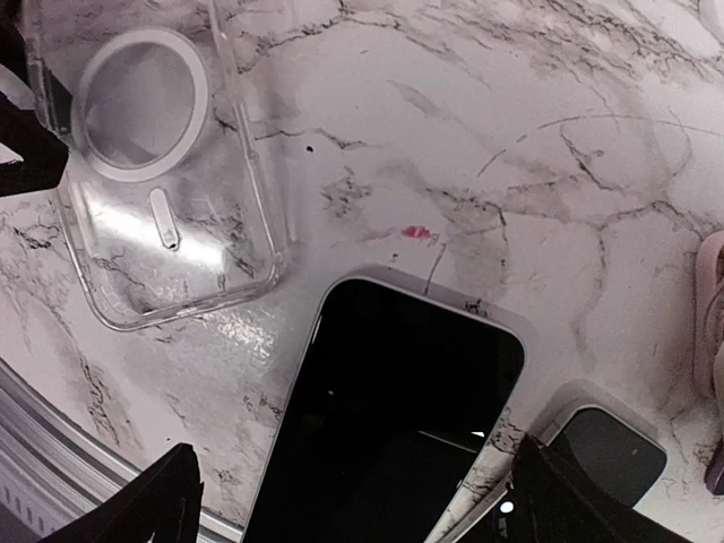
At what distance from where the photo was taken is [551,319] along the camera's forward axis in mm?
127

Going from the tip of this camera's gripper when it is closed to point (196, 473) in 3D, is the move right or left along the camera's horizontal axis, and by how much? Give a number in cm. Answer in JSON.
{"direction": "left", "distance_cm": 4.4}

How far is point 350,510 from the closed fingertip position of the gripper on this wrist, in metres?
0.06

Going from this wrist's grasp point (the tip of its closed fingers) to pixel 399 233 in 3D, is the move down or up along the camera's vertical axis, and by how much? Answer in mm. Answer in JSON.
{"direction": "up", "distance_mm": 63}

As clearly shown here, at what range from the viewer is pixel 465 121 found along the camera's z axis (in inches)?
4.87

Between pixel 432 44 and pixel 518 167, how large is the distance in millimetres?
54

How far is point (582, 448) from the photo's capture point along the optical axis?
0.390 feet

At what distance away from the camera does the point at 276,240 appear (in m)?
0.13

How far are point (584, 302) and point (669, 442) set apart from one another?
0.09m

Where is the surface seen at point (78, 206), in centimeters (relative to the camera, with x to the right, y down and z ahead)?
(-11.5, -2.6, 13.5)

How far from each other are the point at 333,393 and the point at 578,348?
0.09 metres

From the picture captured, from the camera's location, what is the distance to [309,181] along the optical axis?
0.13 m

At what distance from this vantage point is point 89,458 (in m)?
0.15

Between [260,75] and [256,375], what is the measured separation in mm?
109

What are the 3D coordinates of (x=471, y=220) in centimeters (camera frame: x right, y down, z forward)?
(4.0, -1.6, 12.6)

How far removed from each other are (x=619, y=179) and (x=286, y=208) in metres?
0.12

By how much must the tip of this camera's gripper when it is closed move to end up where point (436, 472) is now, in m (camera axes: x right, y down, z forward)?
(0.029, 0.022, 0.033)

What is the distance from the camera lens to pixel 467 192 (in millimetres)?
126

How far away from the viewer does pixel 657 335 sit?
12.5 centimetres

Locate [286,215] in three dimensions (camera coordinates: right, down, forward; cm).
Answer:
(-2.2, -1.8, 13.0)

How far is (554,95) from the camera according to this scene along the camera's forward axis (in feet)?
0.40

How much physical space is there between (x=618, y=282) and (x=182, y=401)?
6.89 inches
